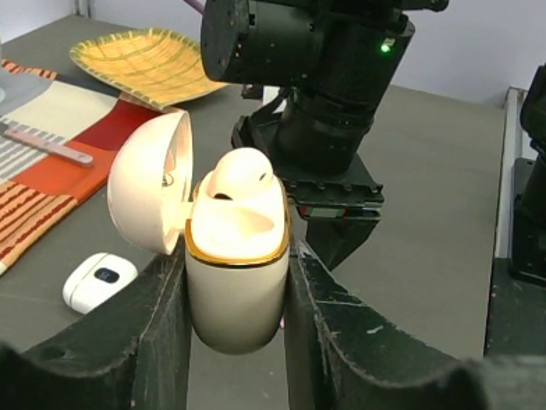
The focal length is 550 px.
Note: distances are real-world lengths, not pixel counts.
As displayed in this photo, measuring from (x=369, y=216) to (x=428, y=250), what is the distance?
13.7 cm

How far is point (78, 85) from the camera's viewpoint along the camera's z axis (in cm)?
67.7

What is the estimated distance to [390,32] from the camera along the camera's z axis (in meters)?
0.309

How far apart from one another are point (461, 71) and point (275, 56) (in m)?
0.581

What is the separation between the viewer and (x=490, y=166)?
0.612 m

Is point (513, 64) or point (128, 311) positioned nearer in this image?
point (128, 311)

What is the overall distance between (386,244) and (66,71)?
493 millimetres

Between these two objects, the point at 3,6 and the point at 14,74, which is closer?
the point at 14,74

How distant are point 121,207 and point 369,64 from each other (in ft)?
0.787

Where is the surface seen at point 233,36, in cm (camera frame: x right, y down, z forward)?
(-2.0, -8.6, 27.4)

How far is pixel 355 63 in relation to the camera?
31.5cm

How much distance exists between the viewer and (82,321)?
0.293 feet

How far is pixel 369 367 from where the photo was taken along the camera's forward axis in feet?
0.226

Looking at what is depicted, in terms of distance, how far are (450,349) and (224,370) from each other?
0.164 metres

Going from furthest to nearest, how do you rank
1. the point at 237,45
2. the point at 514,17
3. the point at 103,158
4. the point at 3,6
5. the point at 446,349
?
the point at 3,6 → the point at 514,17 → the point at 103,158 → the point at 446,349 → the point at 237,45

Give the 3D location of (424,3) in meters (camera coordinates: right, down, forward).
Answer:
(0.080, -0.107, 0.291)

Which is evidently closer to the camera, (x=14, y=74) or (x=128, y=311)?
(x=128, y=311)

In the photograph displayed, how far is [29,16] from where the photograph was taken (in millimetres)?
849

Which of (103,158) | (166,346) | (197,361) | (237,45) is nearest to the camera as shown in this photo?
(166,346)

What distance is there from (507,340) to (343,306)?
36.1cm

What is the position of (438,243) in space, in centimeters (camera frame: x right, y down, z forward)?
(14.6, 3.4, 49.8)

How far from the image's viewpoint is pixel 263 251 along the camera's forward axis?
11.0cm

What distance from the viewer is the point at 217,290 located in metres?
0.111
